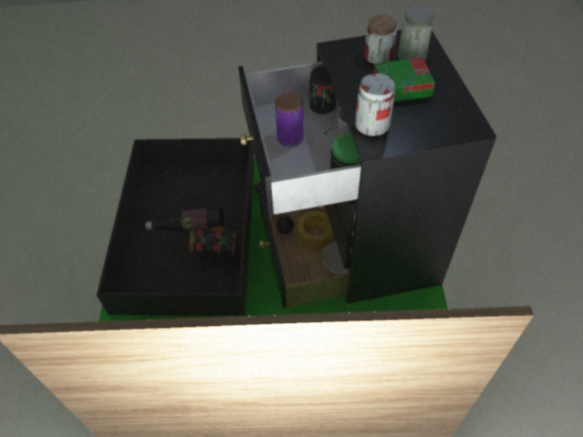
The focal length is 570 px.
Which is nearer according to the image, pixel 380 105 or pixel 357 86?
pixel 380 105

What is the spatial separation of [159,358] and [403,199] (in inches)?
25.18

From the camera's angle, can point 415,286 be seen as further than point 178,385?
Yes

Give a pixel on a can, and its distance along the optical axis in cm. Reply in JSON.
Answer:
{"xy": [289, 119], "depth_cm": 133.0}

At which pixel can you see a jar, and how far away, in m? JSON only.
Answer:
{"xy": [380, 38], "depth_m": 1.300}

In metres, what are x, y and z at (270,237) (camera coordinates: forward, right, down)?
(1.632, -0.061, 0.053)

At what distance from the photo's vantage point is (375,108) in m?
1.153

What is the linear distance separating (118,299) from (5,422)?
1.238 meters

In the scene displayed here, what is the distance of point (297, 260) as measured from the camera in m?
1.735

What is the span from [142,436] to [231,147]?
94.7 centimetres

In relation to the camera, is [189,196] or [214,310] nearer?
[214,310]

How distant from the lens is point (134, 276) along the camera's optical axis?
1730 mm

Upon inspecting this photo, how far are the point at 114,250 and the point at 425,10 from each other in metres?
1.077

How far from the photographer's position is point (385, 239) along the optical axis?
4.694 ft

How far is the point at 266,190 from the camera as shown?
1219 millimetres

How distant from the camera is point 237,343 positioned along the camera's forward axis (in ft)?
3.768

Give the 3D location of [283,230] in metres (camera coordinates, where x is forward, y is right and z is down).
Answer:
(1.760, -0.024, 0.038)

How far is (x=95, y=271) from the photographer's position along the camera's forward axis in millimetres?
2805

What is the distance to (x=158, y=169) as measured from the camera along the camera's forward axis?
1991 millimetres

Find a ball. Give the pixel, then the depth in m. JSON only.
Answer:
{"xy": [284, 225], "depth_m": 1.754}
